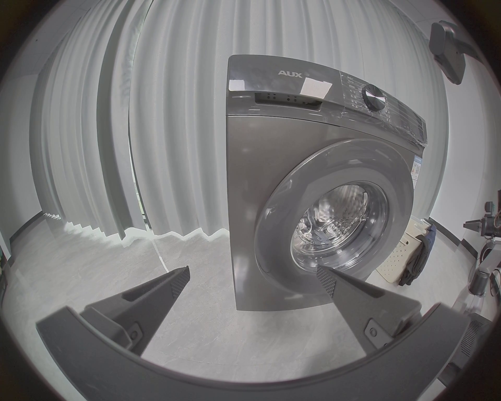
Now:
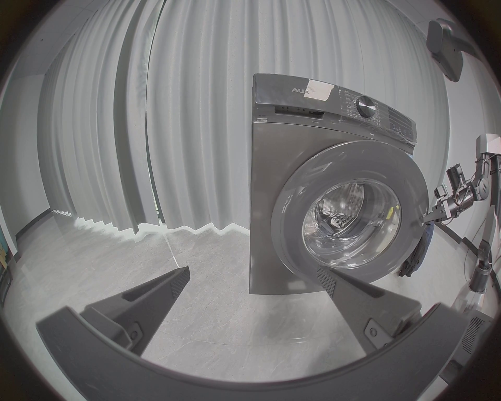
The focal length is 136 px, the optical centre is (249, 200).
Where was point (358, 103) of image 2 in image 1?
[365, 93]
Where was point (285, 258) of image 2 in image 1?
[273, 280]
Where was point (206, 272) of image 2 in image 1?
[191, 284]
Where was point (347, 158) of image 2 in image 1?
[351, 162]
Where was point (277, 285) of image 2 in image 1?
[267, 302]
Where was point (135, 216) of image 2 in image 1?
[122, 221]
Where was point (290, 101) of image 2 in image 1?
[276, 86]
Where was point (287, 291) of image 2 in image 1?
[278, 307]
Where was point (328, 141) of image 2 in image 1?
[327, 139]
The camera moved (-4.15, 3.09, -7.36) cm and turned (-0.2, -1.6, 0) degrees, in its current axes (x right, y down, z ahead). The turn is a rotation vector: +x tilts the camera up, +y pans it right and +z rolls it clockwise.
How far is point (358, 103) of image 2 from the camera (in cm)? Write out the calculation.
In image 1: (365, 93)
Lens distortion: too large to triangulate
Depth ≈ 23.6 cm
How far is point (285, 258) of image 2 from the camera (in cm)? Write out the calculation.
In image 1: (273, 280)
Lens distortion: too large to triangulate
Depth ≈ 41.7 cm
